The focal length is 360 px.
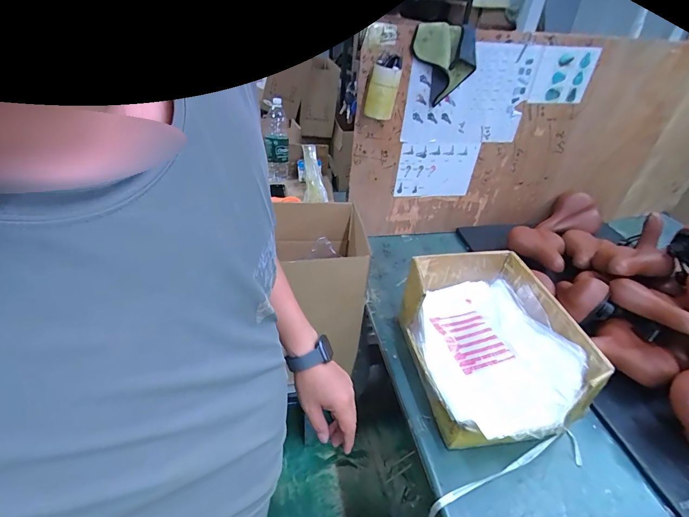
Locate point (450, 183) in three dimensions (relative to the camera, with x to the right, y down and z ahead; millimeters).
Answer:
(383, -269, 1303)

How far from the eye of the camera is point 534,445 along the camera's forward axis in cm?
73.4

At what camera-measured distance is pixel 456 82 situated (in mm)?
1107

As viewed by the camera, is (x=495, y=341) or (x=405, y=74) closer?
(x=495, y=341)

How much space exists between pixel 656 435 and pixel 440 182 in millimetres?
899

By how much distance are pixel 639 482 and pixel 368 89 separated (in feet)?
3.72

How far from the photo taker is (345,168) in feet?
9.51

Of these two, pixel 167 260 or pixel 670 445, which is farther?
pixel 670 445

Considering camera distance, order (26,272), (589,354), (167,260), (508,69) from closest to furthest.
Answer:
1. (26,272)
2. (167,260)
3. (589,354)
4. (508,69)

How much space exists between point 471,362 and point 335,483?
0.81 m

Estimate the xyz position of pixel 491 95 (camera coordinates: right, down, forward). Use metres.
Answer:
(0.469, -0.523, 1.154)

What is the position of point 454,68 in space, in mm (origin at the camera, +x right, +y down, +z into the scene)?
(320, -556, 1053)

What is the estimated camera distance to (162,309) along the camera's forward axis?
0.688 feet

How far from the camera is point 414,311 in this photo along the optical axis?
89.3 cm

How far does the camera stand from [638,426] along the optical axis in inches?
32.28

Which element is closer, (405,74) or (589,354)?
(589,354)

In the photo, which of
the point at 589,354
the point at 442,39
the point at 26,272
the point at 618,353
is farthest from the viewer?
the point at 442,39

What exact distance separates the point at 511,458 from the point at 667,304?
1.669 ft

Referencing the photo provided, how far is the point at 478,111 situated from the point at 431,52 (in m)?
0.26

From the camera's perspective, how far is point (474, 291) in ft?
3.33

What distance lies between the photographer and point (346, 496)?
1.29 metres

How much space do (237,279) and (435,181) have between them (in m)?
1.14

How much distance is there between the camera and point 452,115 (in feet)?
3.85
